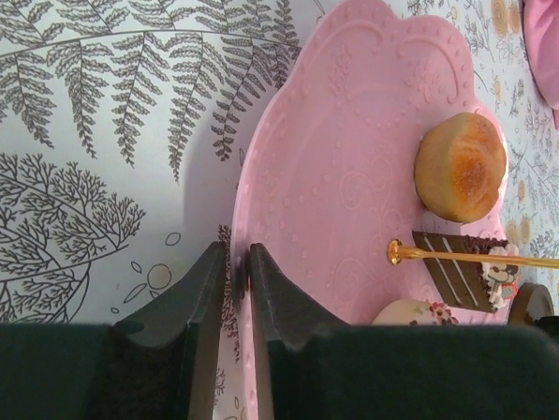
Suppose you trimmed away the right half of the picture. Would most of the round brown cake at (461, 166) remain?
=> no
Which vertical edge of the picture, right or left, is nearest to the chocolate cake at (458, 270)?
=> right
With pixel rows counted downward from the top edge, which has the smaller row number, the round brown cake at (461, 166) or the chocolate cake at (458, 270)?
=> the round brown cake
